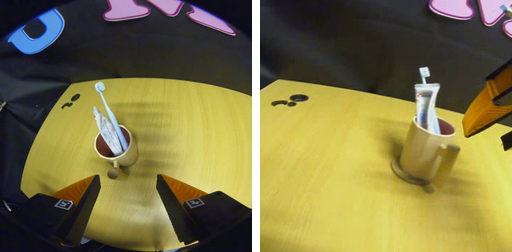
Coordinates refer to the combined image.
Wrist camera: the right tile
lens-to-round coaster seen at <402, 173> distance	39.3 cm
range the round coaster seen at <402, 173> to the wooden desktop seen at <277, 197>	21.0 cm
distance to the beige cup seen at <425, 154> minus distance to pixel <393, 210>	5.2 cm
